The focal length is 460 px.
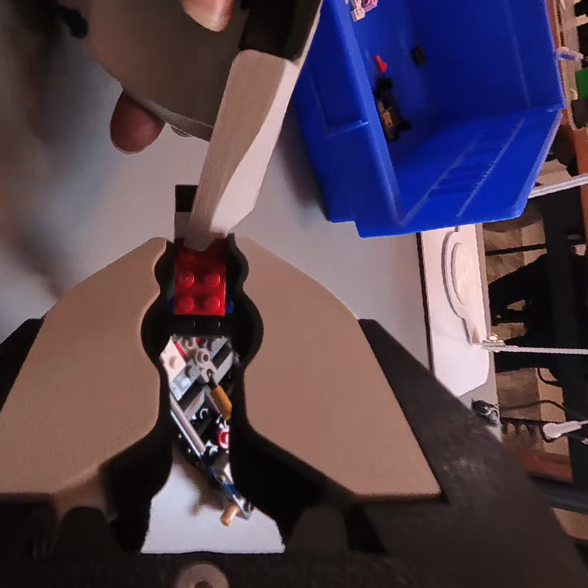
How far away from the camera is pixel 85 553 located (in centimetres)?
5.3

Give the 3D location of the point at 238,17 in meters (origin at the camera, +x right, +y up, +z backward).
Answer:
(-0.015, 0.069, -0.110)

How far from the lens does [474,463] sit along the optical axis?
7.5 cm

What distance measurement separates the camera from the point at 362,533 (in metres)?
0.07

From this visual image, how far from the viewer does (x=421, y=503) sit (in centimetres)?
6.9

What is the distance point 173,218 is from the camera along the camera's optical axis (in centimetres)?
19.3

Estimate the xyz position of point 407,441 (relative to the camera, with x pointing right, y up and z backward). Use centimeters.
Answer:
(1.6, -2.2, -7.6)

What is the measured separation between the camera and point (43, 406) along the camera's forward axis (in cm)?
7.0

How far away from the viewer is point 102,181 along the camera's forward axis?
0.16 m

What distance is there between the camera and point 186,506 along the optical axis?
188 mm

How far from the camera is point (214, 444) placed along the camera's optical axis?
18.8 centimetres
